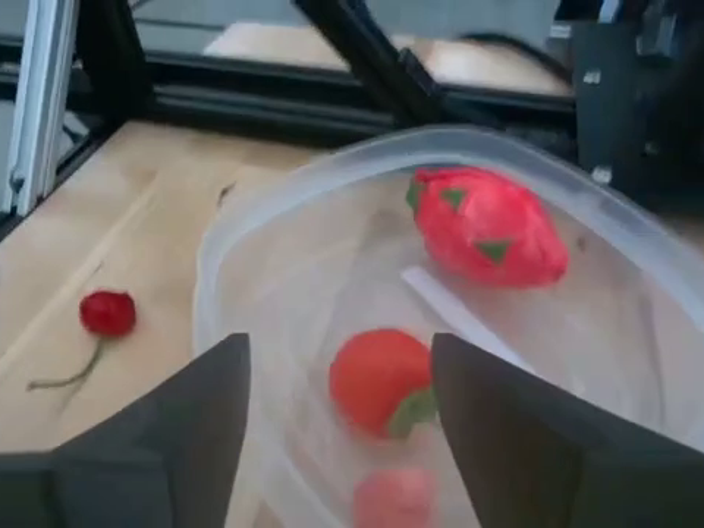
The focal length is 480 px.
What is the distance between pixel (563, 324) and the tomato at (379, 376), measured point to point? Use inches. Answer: 4.2
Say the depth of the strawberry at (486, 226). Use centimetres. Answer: 20.5
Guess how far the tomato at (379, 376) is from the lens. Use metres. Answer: 0.168
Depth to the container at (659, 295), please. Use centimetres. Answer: 24.2
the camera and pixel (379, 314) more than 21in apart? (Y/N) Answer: N
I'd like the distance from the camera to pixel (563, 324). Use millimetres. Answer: 227
